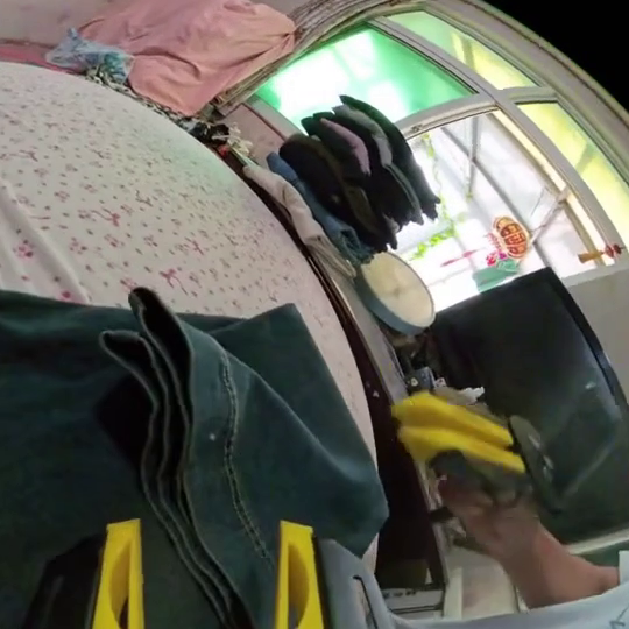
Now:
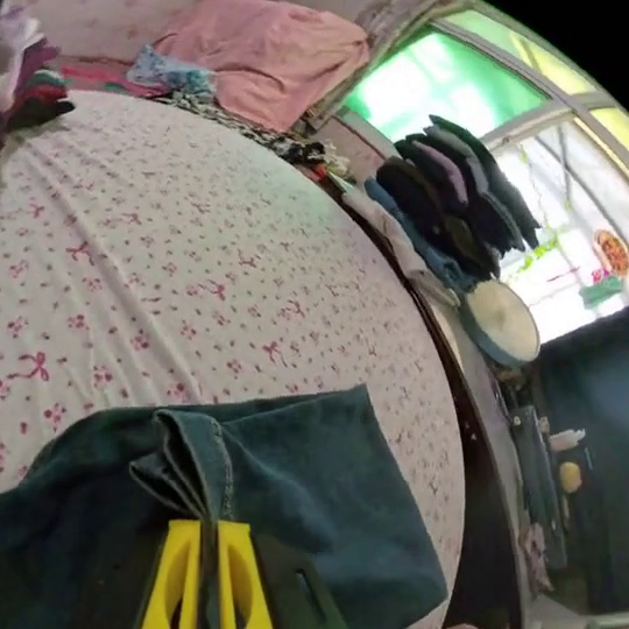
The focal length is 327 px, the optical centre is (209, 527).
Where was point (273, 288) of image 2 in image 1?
[170, 225]
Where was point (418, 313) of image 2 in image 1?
[315, 276]
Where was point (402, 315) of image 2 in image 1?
[300, 273]
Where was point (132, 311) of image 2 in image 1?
[17, 224]
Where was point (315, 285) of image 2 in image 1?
[213, 232]
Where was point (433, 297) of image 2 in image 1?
[330, 264]
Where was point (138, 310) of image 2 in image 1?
[24, 223]
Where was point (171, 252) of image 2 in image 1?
[65, 183]
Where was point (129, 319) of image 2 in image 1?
[14, 231]
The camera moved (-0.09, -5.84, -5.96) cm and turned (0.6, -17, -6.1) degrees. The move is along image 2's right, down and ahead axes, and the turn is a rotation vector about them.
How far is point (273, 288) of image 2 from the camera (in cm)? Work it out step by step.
Match in image 1: (170, 225)
Lens distortion: too large to triangulate
Depth by eye ≈ 37.8 cm
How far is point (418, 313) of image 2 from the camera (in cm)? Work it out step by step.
Match in image 1: (315, 276)
Lens distortion: too large to triangulate
Depth by eye ≈ 62.5 cm
